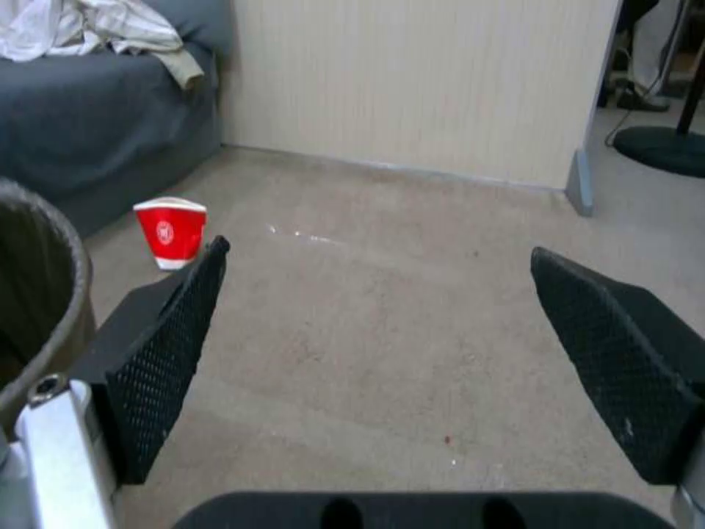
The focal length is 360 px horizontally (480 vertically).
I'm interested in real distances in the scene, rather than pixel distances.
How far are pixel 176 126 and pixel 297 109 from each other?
386 millimetres

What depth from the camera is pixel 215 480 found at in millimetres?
448

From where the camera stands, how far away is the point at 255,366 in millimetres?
586

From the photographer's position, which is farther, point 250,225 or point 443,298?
point 250,225

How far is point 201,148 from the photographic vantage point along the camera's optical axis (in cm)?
118.5

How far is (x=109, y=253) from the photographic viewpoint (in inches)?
32.33

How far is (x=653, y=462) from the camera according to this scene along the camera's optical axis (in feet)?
0.279

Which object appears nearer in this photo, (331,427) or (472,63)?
(331,427)

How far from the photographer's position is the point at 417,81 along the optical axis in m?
1.094

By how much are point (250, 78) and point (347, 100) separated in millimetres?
345

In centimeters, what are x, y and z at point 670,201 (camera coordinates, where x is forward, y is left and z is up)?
(107.3, -95.8, 14.3)

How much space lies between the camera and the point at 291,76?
3.872 feet

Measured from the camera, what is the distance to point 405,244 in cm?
86.5

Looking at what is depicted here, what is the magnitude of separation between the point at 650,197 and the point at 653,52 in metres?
1.597

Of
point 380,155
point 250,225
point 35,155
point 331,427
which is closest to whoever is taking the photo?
point 331,427

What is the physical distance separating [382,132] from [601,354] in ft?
3.706

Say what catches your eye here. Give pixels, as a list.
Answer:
- trash can (37, 278)

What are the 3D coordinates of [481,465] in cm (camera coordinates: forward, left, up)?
(46.7, -16.7, -19.6)
